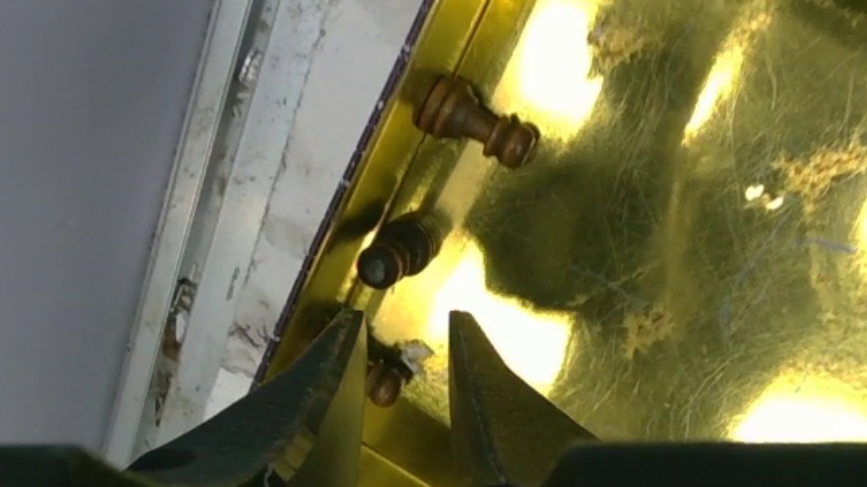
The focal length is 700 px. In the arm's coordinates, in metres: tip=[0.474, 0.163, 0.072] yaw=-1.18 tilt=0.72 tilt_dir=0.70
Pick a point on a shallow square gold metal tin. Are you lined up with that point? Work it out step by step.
Shallow square gold metal tin: at (788, 256)
Where the gripper would land if it went straight down: (458, 270)
Gap right in the image ≈ 0.084 m
Gap up in the image ≈ 0.010 m
Image right, in the arm's axes = (cos(yaw), sin(yaw)) = (cos(-1.18), sin(-1.18)) = (0.381, -0.925)
Image up, in the arm's axes = (-sin(yaw), cos(yaw)) = (0.925, 0.381)
Move = gap right · image right + gap up · image up = 0.084 · (0.381, -0.925) + 0.010 · (0.925, 0.381) = (0.041, -0.074) m
Goal = tip + move = (0.474, 0.163) + (0.041, -0.074) = (0.515, 0.089) m
Length of the move = √(0.041² + (-0.074)²) = 0.085 m
Lined up (within 0.02 m)? 0.085 ≥ 0.02, so no
